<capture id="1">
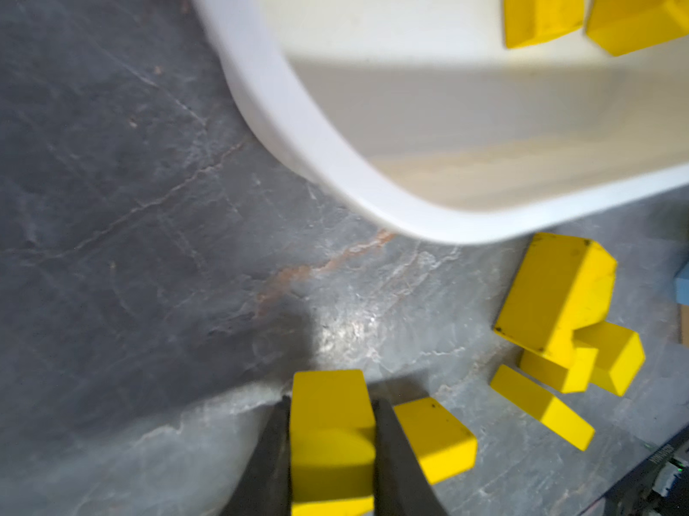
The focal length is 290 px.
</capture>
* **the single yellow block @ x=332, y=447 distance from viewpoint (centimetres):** 7.7
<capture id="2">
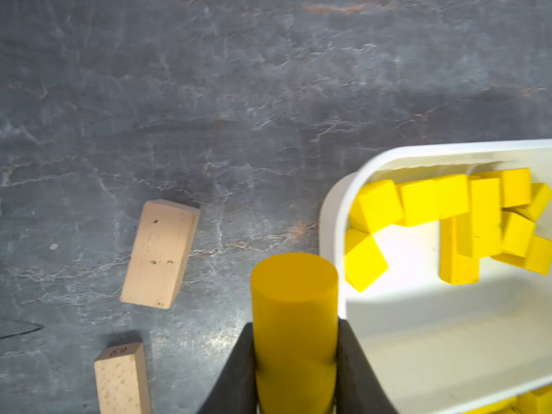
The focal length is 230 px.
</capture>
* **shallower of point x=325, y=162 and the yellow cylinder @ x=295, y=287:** yellow cylinder @ x=295, y=287
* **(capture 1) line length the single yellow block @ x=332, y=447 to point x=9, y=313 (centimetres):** 9.6
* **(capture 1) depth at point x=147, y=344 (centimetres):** 9.2
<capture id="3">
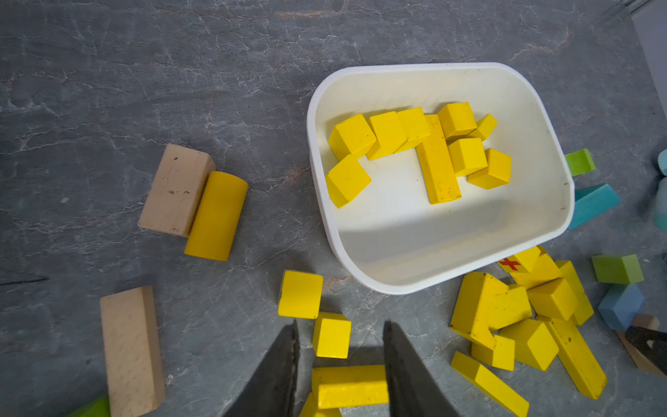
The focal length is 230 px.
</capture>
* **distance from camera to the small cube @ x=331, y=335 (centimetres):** 17.8
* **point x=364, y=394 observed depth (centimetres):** 17.2
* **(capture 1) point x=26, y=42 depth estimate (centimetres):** 6.6
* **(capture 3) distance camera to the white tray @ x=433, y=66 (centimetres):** 20.4
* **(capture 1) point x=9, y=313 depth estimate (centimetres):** 7.5
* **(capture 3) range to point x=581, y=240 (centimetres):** 30.7
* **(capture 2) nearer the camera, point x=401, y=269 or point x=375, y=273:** point x=375, y=273
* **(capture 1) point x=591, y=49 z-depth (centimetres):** 15.8
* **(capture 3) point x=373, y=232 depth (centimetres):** 23.2
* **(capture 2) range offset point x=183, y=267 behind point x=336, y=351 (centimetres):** 8.3
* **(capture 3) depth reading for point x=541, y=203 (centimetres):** 23.2
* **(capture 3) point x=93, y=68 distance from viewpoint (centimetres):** 19.4
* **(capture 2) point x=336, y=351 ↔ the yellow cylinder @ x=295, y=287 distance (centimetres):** 3.3
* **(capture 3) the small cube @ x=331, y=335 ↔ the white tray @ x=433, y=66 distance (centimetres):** 22.6
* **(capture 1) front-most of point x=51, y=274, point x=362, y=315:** point x=51, y=274
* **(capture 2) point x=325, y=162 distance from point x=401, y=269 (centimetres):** 11.5
